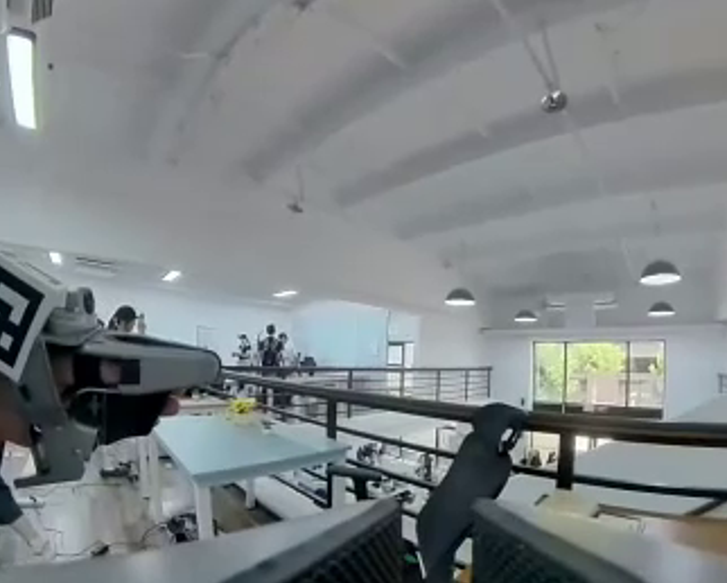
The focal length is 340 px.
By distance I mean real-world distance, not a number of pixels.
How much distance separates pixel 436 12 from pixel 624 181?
3309 millimetres

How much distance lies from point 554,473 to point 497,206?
4.60 meters

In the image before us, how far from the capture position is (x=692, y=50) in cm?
167.6

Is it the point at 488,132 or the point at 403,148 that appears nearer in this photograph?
the point at 488,132

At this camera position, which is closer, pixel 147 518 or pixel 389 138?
pixel 147 518

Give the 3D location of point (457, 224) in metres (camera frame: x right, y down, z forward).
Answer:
(1.491, -1.106, 5.387)

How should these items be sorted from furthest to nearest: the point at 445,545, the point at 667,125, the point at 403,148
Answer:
the point at 403,148
the point at 667,125
the point at 445,545

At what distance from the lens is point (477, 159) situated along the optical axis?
3770mm

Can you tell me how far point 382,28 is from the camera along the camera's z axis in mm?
2343

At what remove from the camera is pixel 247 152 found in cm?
416.9

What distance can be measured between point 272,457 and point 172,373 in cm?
139.9

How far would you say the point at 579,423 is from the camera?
0.96 metres

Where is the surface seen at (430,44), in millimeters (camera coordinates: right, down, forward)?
(444, -2001, 2432)

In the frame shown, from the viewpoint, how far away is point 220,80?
2.76m

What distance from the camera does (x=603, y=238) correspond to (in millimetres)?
4787

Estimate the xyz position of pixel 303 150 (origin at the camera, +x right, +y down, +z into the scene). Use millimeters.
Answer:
(-706, -1588, 3837)

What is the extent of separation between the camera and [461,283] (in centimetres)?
637.4

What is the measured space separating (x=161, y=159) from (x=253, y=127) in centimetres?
128.7

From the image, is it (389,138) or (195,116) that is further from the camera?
(389,138)

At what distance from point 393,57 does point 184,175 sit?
3.21m

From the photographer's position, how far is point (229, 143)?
3.91m

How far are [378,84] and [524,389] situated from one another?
5.76 metres

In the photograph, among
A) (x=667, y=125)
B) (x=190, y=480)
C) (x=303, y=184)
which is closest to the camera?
(x=190, y=480)
